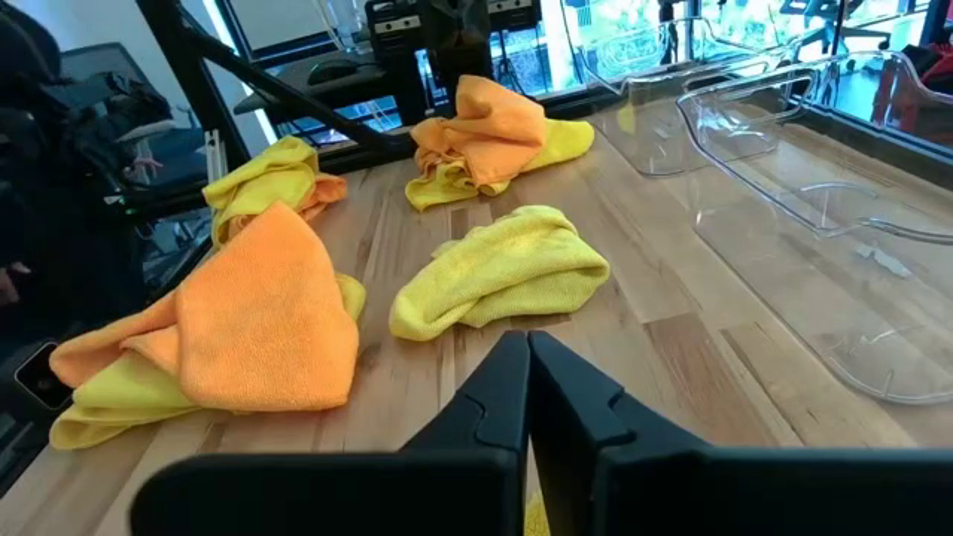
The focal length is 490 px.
<question>Sideways move to line up with the orange towel near column 249, row 332, please.</question>
<answer>18.0 cm left.</answer>
<question>Quick one: depth of the bright yellow fluffy microfiber towel near column 521, row 268?</question>
<answer>35.0 cm.</answer>
<question>Suppose you drive the end effector forward by 44 cm. Would you still come up short of the orange towel near column 249, row 332? Yes or no?</question>
<answer>No.</answer>
<question>Are the gripper and the bright yellow fluffy microfiber towel near column 521, row 268 aligned to within 4.2 cm? Yes or no?</question>
<answer>No.</answer>
